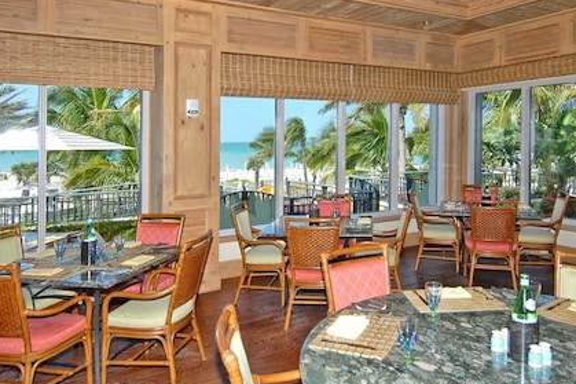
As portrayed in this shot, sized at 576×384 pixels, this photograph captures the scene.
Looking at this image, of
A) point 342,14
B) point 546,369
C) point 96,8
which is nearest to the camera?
point 546,369

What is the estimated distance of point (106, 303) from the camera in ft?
10.3

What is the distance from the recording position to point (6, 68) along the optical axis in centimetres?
443

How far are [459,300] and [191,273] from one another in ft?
5.67

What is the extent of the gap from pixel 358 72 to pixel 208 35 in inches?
84.1

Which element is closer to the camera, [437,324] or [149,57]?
[437,324]

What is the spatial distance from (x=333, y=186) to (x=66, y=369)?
13.6 ft

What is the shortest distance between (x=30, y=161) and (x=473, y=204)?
15.0ft

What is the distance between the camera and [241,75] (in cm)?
550

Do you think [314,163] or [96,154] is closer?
[96,154]

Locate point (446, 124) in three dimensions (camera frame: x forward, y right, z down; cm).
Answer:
(722, 249, -106)

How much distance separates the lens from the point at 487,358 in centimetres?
170

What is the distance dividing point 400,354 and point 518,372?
40cm

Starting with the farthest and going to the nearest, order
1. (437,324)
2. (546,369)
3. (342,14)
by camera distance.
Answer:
(342,14), (437,324), (546,369)

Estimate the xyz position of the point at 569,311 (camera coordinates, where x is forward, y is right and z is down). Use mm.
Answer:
(2108, 1281, 542)

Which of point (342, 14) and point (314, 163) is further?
point (314, 163)

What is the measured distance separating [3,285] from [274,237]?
7.39 ft

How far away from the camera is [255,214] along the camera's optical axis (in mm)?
6387

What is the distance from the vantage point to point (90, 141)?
5.17m

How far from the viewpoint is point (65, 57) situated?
4.67 metres

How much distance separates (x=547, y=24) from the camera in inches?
217

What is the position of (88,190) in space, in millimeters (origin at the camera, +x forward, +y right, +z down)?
(5261, -2145, -27)

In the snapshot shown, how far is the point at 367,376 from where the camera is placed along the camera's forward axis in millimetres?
1602
